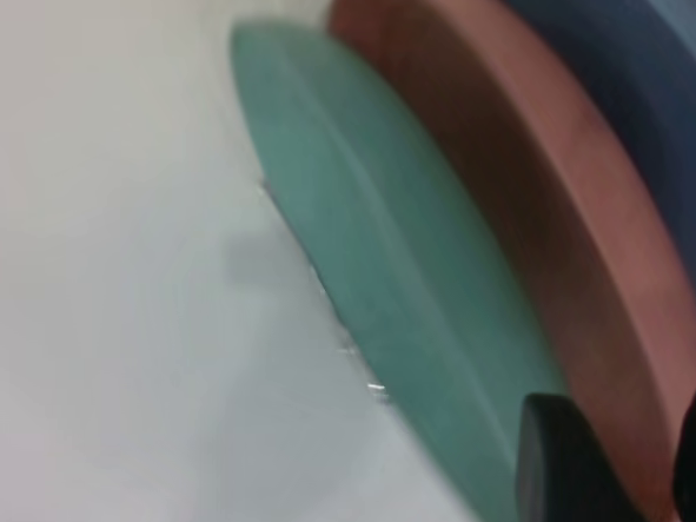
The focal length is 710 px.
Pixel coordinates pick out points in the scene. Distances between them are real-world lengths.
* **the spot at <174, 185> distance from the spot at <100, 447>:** 13cm.
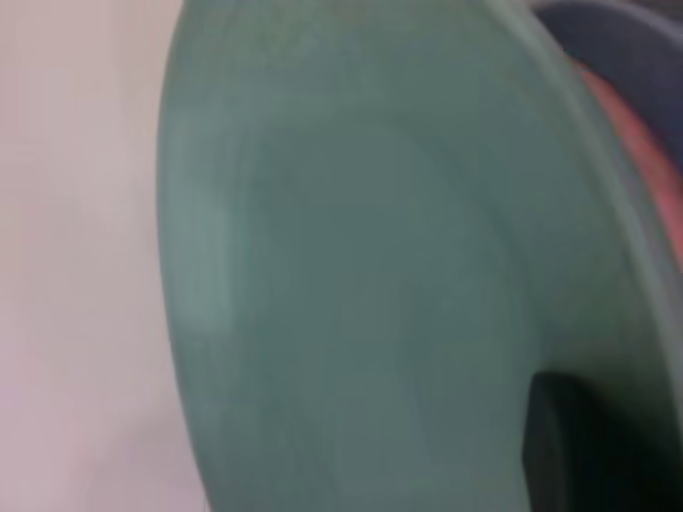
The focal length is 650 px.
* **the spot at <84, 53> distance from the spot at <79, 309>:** 13cm.
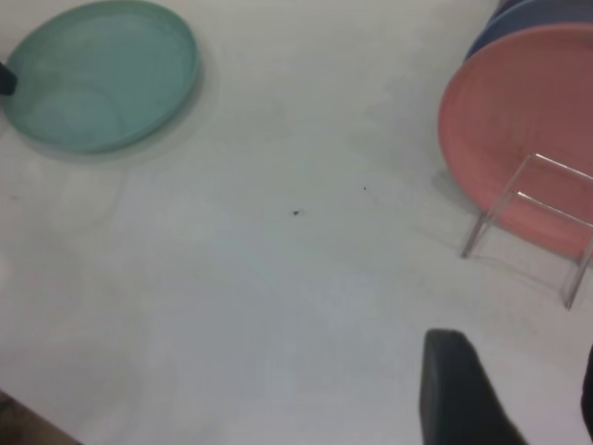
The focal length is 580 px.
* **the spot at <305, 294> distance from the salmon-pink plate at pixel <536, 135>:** 21cm.
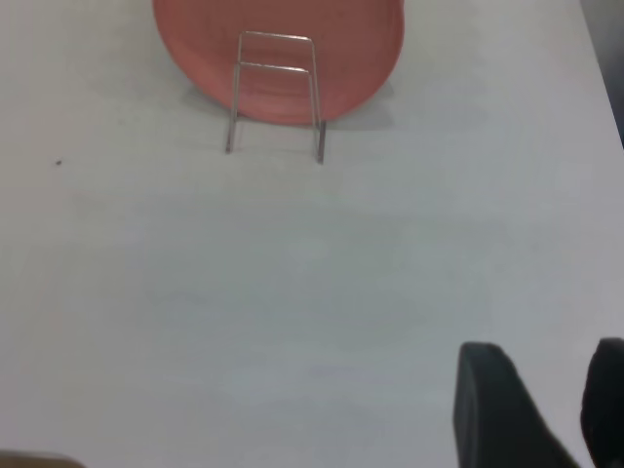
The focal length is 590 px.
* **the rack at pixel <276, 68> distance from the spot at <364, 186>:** 13cm.
